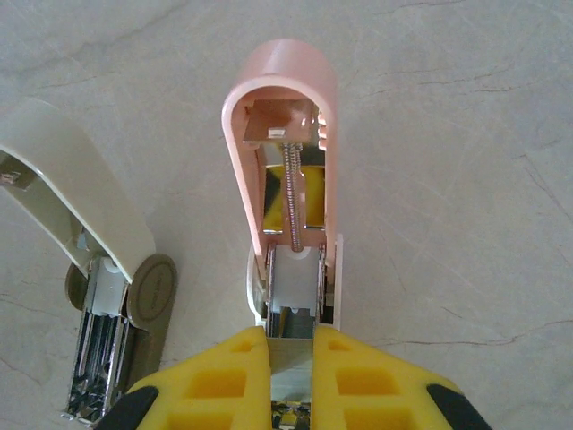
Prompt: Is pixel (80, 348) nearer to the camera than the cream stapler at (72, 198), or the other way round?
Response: the cream stapler at (72, 198)

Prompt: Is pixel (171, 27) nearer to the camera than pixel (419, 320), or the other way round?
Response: pixel (419, 320)

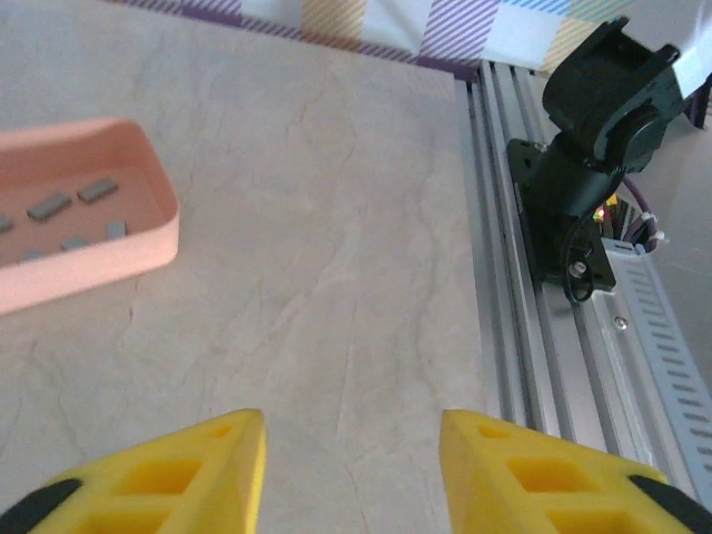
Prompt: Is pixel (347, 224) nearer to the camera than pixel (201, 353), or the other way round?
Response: pixel (201, 353)

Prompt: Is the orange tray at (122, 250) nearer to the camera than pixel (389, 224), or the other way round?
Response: the orange tray at (122, 250)

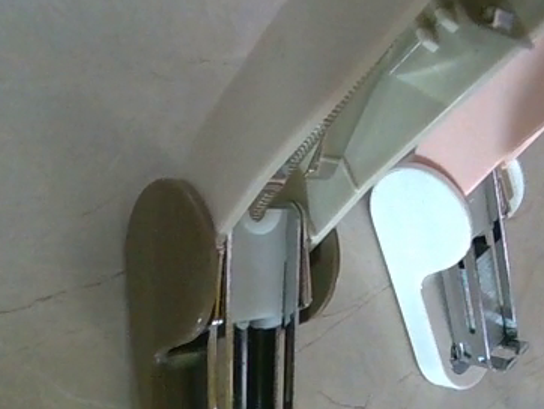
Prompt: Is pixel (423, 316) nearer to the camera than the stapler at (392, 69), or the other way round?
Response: the stapler at (392, 69)

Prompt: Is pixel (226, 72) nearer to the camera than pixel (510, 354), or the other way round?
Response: pixel (226, 72)

